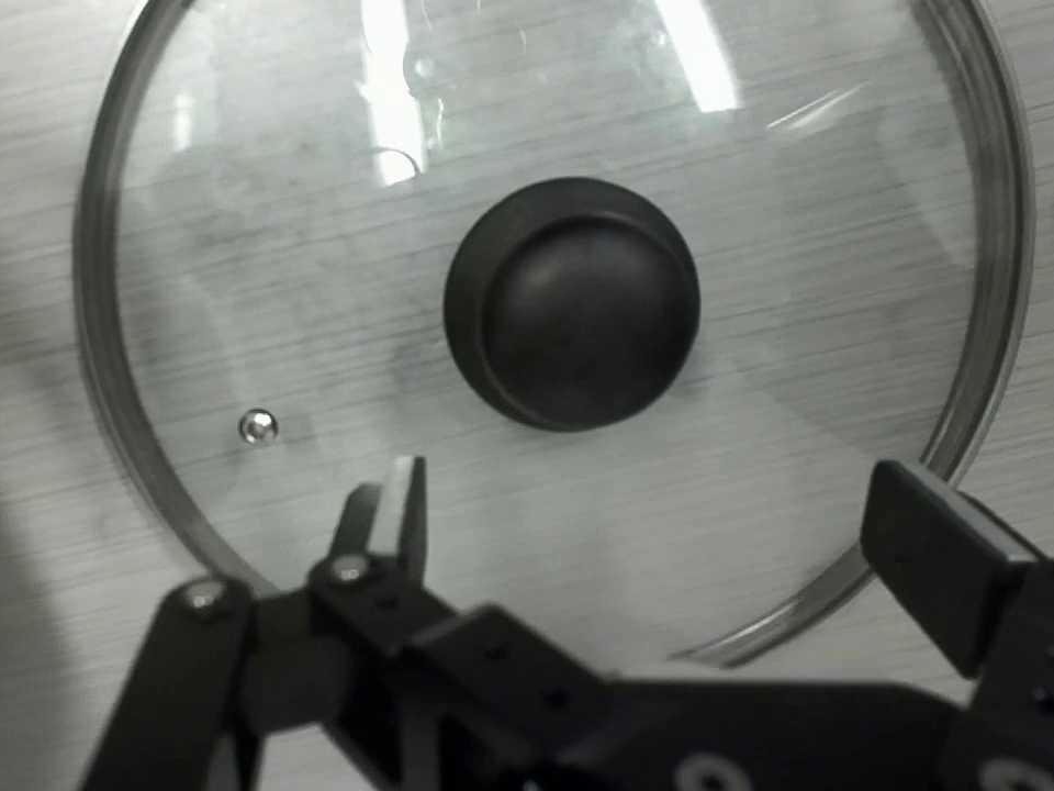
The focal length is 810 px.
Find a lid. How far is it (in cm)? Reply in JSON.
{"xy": [585, 248], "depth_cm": 17.2}
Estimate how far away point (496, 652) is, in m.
0.092
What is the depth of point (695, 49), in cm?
20.7
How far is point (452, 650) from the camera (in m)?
0.091
